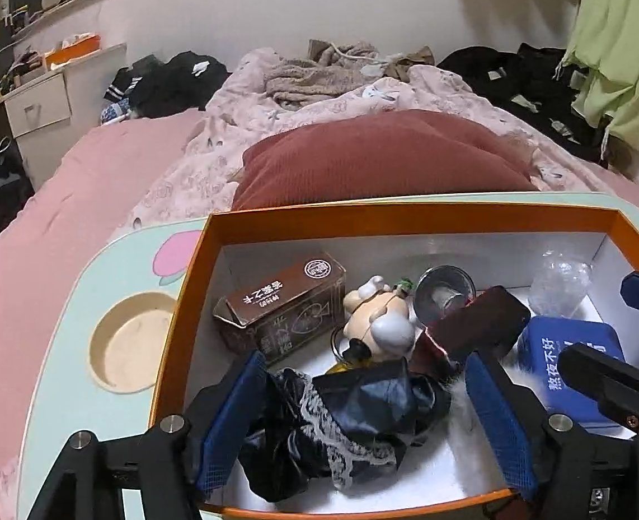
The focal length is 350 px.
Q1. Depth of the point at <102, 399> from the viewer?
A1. About 16.7 cm.

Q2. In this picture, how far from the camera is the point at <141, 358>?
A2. About 19.0 cm.

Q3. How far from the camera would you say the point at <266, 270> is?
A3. About 19.6 cm.

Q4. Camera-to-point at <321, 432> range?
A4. About 11.5 cm.

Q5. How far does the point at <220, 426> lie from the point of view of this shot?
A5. About 7.6 cm.

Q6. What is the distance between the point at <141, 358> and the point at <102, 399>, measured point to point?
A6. About 3.9 cm.

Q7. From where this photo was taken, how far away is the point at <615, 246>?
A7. About 16.8 cm.

